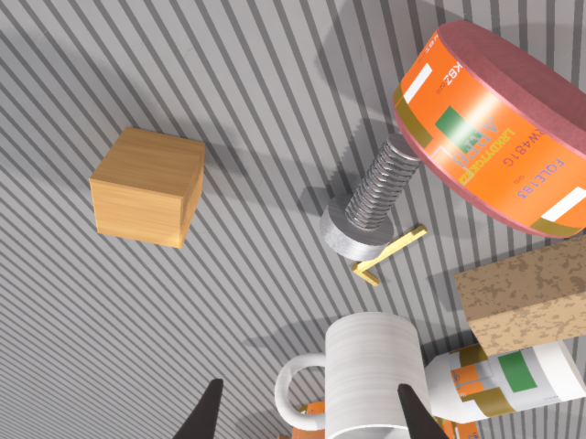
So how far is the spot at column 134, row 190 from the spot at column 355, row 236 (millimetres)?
106 millimeters.
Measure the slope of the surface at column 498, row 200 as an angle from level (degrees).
18 degrees.
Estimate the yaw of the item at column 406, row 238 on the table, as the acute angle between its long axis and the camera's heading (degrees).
38 degrees.
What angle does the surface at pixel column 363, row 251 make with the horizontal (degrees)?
9 degrees.
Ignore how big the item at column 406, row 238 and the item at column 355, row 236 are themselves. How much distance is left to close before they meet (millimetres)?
21 millimeters.
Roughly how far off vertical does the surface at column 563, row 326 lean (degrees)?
90 degrees.
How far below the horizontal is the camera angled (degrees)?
48 degrees.
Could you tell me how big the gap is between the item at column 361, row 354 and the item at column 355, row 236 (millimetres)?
90 millimeters.
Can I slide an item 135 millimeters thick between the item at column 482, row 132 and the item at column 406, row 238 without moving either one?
No.
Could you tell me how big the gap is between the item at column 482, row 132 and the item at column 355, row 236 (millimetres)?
17 millimeters.
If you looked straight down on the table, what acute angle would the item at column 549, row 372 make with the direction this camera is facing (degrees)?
46 degrees.
